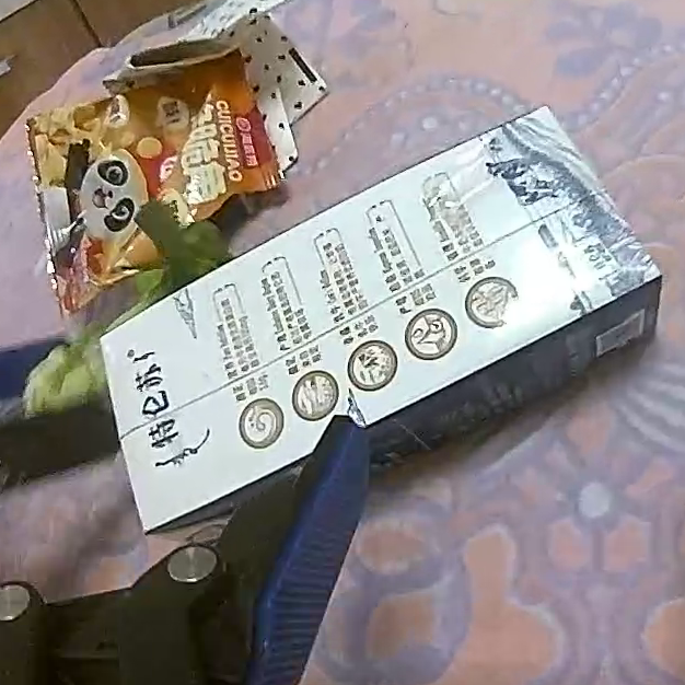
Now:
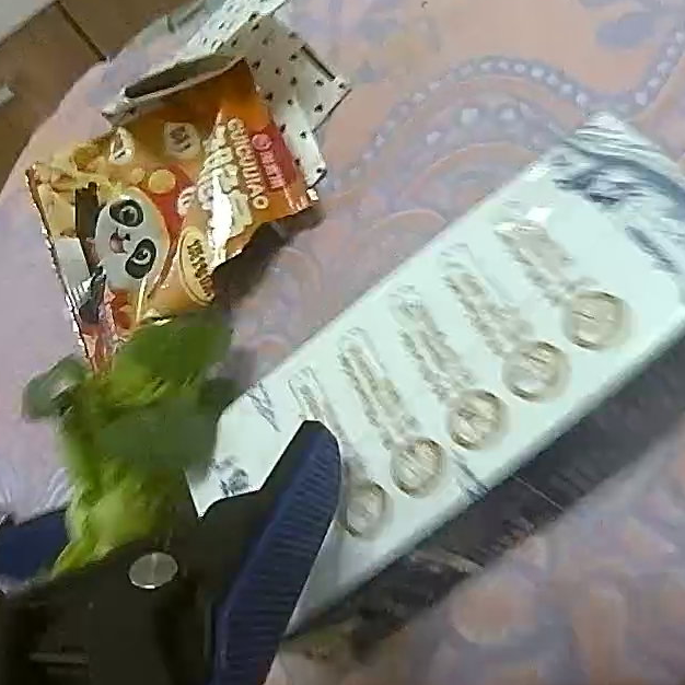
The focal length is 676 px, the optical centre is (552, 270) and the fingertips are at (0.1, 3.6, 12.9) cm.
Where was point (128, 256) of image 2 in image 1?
[108, 211]
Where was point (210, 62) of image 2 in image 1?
[208, 46]
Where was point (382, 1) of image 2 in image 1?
[368, 21]
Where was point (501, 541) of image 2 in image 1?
[377, 471]
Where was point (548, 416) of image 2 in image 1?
[432, 375]
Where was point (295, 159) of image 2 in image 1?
[272, 145]
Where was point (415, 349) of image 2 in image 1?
[329, 288]
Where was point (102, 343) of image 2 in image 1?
[73, 284]
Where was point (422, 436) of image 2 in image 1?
[322, 369]
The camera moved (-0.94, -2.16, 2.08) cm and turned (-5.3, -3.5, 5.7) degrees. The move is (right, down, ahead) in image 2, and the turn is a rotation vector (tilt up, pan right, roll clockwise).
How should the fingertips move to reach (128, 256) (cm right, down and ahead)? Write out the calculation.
In image 1: (108, 211)
Lens distortion: large, but it mostly cancels out here
With the camera's turn undone = (108, 211) rotated by (5.3, 3.5, -5.7) degrees = (155, 192)
Parallax in y = 192 - 256 = -64 px
Pixels from centre = 192 - 270 = -78 px
Depth = (focal length * move down - pixels from centre * move ahead) / parallax = (676 * (-2.16) - (-78) * 2.08) / (-64) = (-1460.16 - (-162.24)) / (-64) = -1297.92 / (-64) = 20.3 cm
Right of the camera: about -14.9 cm
Down from the camera: about -0.5 cm
Offset = (right, down, depth) - fingertips = (-14.9, -0.5, 20.3) - (0.1, 3.6, 12.9) = (-15.0, -4.1, 7.4) cm
Between the fingers? no
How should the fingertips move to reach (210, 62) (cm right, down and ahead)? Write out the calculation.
In image 1: (208, 46)
Lens distortion: large, but it mostly cancels out here
With the camera's turn undone = (208, 46) rotated by (5.3, 3.5, -5.7) degrees = (225, 16)
Parallax in y = 16 - 62 = -46 px
Pixels from centre = 16 - 270 = -254 px
Depth = (focal length * move down - pixels from centre * move ahead) / parallax = (676 * (-2.16) - (-254) * 2.08) / (-46) = (-1460.16 - (-528.32)) / (-46) = -931.84 / (-46) = 20.3 cm
Right of the camera: about -11.7 cm
Down from the camera: about -7.1 cm
Offset = (right, down, depth) - fingertips = (-11.7, -7.1, 20.3) - (0.1, 3.6, 12.9) = (-11.8, -10.7, 7.4) cm
Between the fingers? no
